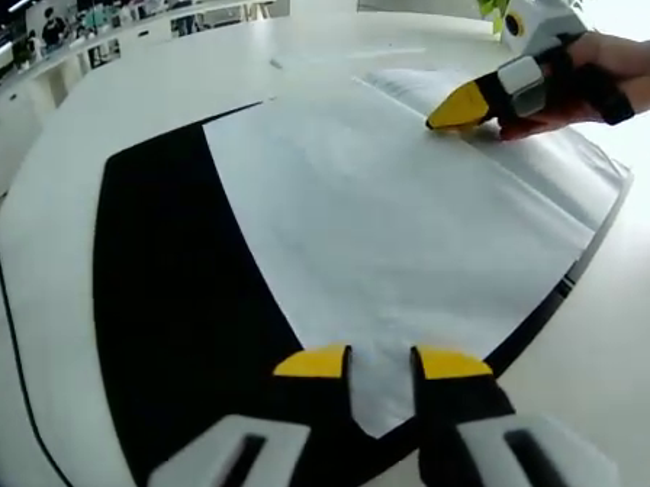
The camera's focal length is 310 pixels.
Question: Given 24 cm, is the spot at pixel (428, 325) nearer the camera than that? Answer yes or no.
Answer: Yes

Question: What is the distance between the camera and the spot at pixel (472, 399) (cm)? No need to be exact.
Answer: It's roughly 7 cm from the lens.

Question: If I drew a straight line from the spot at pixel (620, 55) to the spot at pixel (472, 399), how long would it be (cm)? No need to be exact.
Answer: Around 26 cm.

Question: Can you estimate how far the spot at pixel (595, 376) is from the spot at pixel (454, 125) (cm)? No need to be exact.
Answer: Roughly 20 cm.

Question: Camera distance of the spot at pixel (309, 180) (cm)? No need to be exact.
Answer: Estimated at 21 cm.

